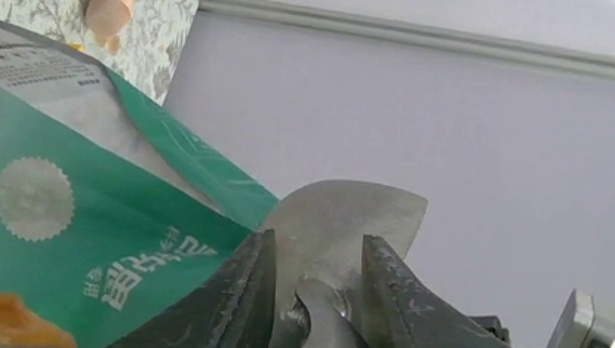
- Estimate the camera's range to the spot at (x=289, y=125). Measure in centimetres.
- About 103.3 centimetres
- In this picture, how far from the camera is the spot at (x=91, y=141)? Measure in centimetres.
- About 32.7 centimetres
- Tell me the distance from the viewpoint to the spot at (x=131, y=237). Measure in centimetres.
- About 32.0 centimetres
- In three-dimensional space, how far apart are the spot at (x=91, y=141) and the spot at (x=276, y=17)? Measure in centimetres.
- About 80.4 centimetres
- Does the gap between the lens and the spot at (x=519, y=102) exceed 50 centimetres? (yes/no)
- Yes
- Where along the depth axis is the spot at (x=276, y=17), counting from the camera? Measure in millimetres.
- About 1089 millimetres
